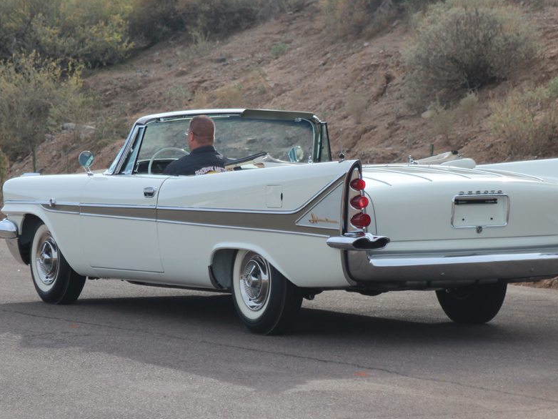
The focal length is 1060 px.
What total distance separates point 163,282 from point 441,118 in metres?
10.9

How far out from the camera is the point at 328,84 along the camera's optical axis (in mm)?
24009

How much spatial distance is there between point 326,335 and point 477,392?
80.0 inches

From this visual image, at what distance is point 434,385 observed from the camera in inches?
226

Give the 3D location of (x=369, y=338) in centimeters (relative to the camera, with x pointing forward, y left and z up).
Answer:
(738, -63, -90)

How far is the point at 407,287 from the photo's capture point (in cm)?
678

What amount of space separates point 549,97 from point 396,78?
238 inches

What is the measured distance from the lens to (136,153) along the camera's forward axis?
8.82 metres

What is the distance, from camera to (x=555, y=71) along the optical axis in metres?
18.2

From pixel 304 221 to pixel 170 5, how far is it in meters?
28.4

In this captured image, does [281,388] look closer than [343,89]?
Yes

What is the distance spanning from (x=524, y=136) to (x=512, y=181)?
8.56m

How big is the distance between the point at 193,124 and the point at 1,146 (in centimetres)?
2020

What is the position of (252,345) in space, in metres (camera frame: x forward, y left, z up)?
(7.02, 0.17, -0.90)

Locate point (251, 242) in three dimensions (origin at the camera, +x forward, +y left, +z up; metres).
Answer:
(7.18, 0.18, -0.22)

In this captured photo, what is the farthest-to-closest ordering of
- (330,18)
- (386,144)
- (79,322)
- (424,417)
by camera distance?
1. (330,18)
2. (386,144)
3. (79,322)
4. (424,417)

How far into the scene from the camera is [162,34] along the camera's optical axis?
34006 mm

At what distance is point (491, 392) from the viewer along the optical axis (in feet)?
18.3

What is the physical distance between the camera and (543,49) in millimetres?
19150

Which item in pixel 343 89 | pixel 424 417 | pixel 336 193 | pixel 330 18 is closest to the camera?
pixel 424 417

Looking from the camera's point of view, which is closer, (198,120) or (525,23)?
(198,120)

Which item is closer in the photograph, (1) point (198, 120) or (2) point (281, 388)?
(2) point (281, 388)

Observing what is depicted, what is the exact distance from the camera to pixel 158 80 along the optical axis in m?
30.3
